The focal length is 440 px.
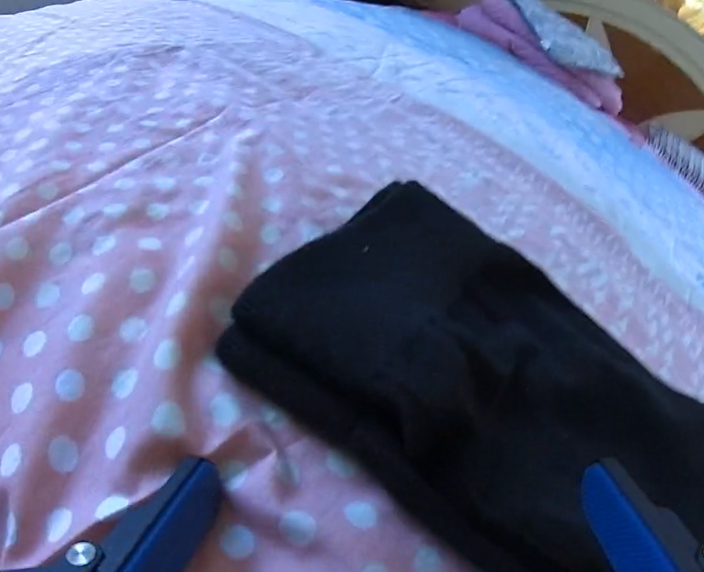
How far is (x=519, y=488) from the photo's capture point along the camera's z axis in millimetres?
116

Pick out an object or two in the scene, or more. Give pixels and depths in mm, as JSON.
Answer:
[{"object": "bed", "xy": [56, 249], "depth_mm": 135}, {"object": "black pants", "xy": [484, 392], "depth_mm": 135}]

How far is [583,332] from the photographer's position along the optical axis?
0.180 m

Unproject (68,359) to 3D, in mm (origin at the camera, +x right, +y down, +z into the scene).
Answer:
(-86, 19, 111)

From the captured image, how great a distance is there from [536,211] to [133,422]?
29.7 centimetres

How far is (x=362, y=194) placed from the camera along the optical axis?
22.3 centimetres

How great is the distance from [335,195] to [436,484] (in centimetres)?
14.5

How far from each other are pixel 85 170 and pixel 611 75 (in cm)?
146.2

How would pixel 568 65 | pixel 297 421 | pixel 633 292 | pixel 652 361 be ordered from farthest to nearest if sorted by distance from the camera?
pixel 568 65, pixel 633 292, pixel 652 361, pixel 297 421

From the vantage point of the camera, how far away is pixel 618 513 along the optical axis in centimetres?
7.3

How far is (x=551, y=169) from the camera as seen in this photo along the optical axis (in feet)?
1.276

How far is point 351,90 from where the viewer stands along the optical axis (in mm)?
343

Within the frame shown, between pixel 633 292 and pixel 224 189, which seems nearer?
pixel 224 189

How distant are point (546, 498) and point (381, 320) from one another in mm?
77

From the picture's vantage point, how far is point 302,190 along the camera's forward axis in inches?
7.97

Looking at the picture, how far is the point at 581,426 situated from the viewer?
14.4 cm

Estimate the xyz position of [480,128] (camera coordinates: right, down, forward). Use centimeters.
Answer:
(12.1, -15.6, 39.5)

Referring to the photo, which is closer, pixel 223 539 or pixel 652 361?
pixel 223 539
